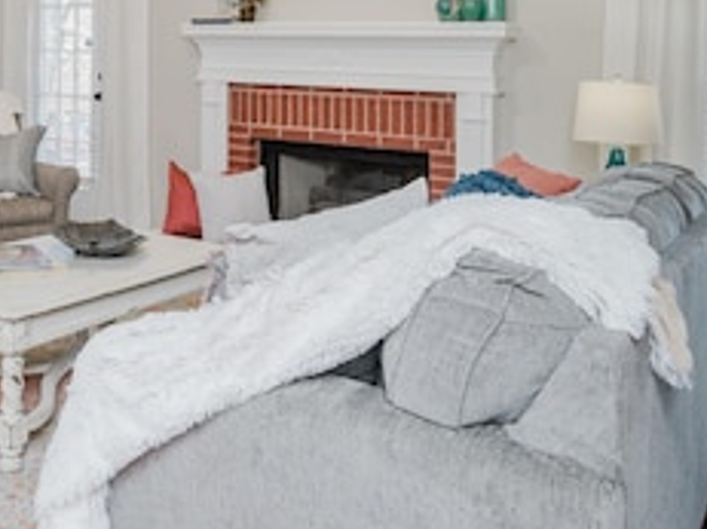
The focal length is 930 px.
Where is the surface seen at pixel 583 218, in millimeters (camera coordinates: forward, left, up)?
(1952, -425, 101)

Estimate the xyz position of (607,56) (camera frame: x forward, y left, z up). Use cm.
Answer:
(460, -114, 99)

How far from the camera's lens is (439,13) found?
4899mm

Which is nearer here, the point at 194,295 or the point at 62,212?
the point at 194,295

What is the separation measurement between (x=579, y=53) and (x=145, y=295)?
2.65 metres

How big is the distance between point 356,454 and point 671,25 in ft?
11.1

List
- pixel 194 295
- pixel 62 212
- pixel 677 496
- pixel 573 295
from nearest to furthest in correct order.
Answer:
pixel 573 295 → pixel 677 496 → pixel 194 295 → pixel 62 212

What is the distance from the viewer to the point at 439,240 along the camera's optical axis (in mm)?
1811

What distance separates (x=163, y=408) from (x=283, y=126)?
12.4 ft

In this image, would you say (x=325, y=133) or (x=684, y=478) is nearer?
(x=684, y=478)

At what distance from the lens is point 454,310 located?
5.65 feet

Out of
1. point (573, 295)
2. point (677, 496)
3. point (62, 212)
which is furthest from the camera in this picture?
point (62, 212)

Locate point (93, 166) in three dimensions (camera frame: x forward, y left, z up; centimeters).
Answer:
(621, 179, 67)

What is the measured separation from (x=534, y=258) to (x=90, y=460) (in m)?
0.93

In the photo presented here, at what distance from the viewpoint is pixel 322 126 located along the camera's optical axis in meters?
5.31

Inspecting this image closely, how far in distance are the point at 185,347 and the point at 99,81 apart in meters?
4.62

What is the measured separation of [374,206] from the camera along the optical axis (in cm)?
245

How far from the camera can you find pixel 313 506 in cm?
174

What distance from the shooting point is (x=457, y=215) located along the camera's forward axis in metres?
1.87

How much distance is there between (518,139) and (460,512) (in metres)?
3.57

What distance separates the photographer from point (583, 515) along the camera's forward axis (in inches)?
61.3

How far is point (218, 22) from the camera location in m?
5.36

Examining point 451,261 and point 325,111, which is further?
point 325,111
